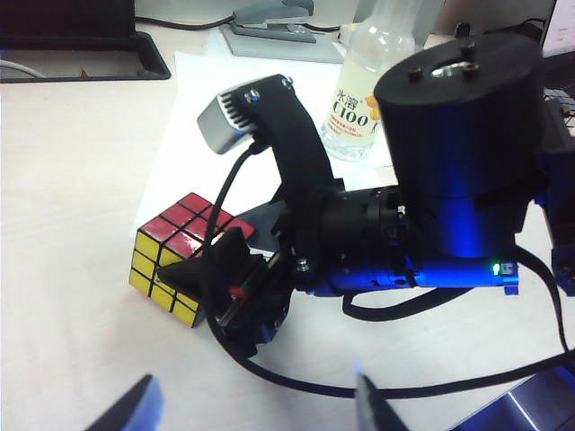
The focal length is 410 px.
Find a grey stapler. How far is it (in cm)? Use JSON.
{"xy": [274, 18], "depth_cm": 61.5}
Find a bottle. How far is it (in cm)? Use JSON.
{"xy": [382, 40], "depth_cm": 38.3}
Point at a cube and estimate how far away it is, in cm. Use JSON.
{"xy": [171, 238], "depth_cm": 26.1}
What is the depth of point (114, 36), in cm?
52.9
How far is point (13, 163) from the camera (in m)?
0.349
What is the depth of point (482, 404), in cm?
30.9
